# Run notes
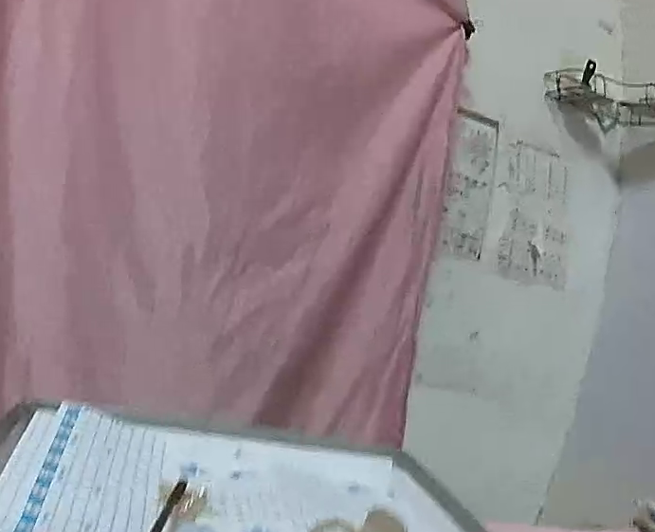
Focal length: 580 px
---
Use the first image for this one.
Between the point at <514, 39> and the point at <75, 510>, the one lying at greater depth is the point at <514, 39>.
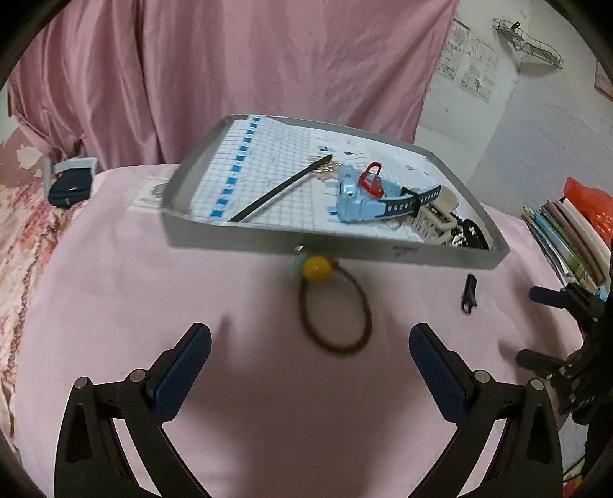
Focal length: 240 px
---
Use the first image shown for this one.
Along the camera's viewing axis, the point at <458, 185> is 1.082 m out.
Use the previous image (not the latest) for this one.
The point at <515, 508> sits 1.193 m from the camera.
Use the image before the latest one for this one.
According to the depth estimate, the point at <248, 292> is 0.871 m from the camera.
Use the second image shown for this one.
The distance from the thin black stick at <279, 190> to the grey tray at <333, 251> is 0.076 m.
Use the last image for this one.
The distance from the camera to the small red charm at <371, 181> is 0.193 m.
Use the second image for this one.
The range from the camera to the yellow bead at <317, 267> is 0.146 m.
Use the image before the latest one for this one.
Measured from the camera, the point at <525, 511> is 1.202 m away.
